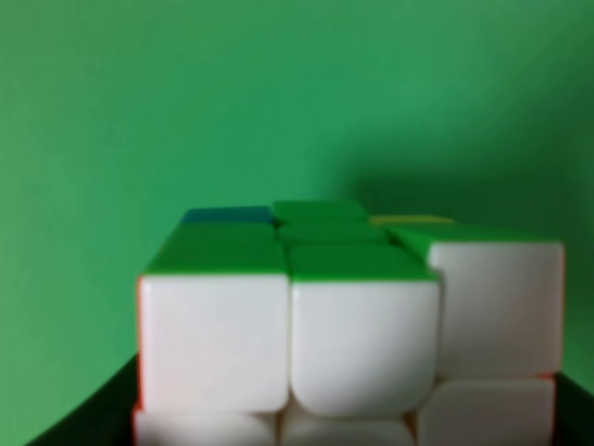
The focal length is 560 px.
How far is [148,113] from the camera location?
0.667ft

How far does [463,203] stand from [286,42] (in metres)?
0.09

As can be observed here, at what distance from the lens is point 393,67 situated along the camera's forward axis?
20.5 centimetres

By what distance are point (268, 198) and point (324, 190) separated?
0.070 ft

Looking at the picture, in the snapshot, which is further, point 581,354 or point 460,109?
point 581,354

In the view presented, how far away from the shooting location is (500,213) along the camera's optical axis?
221 mm

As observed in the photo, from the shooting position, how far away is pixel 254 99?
8.05 inches

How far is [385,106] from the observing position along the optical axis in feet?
0.68

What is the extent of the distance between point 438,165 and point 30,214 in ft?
0.50

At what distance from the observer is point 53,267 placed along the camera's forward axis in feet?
0.71

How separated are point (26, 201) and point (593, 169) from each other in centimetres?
21.3

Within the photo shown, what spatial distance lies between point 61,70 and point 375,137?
0.373ft

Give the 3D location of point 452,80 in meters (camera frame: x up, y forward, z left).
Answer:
(0.051, 0.207, -0.057)

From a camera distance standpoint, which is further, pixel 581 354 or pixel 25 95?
pixel 581 354

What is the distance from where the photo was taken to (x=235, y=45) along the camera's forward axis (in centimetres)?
20.0

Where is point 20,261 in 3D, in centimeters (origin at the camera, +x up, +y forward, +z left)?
(-1.5, 21.4, 10.3)

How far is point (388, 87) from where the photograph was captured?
0.21 metres

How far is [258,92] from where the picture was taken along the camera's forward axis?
204mm

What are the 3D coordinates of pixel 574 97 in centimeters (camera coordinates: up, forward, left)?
(4.6, 21.1, -10.3)

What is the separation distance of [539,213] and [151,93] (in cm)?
15.4
